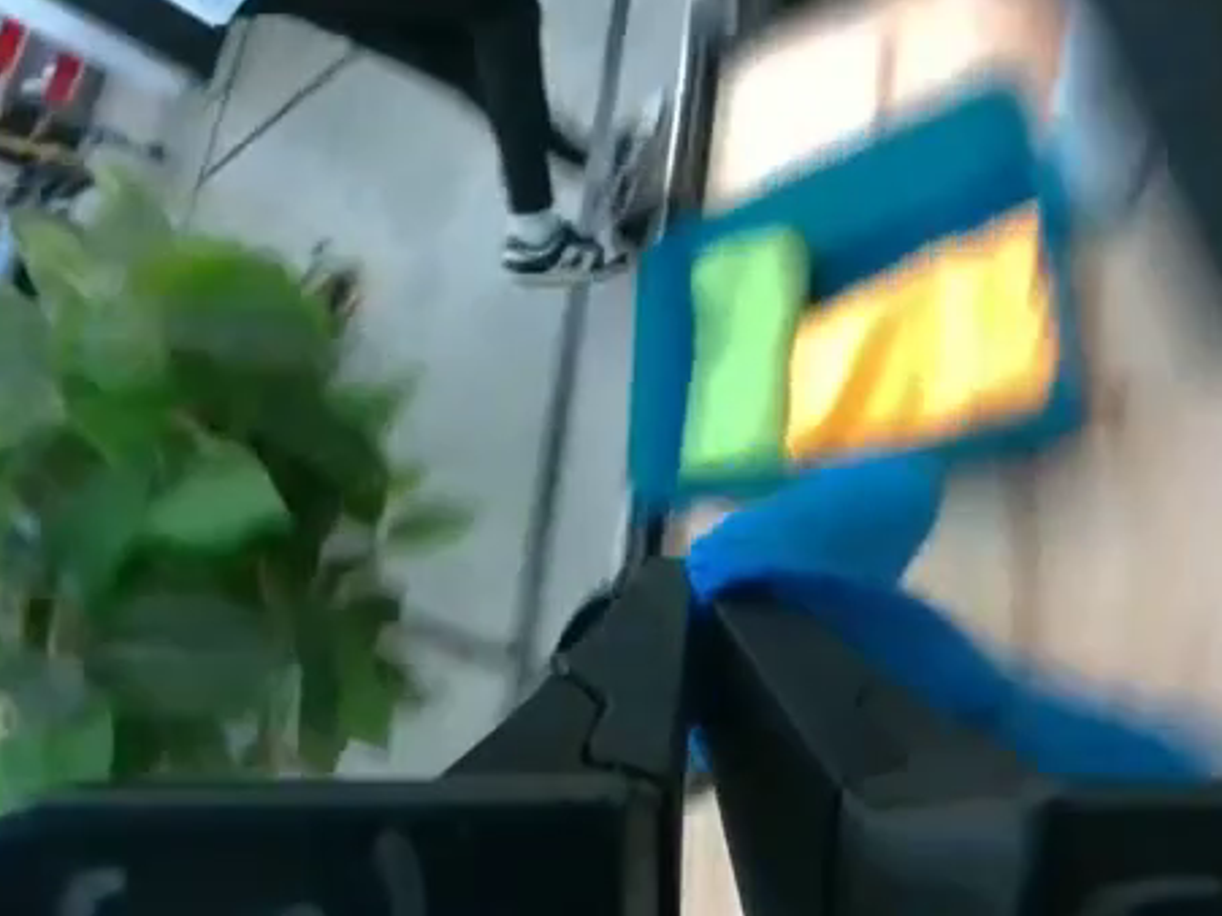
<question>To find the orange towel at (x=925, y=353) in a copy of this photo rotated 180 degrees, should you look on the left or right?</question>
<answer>left</answer>
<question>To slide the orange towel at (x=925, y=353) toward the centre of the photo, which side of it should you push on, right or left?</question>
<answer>right</answer>
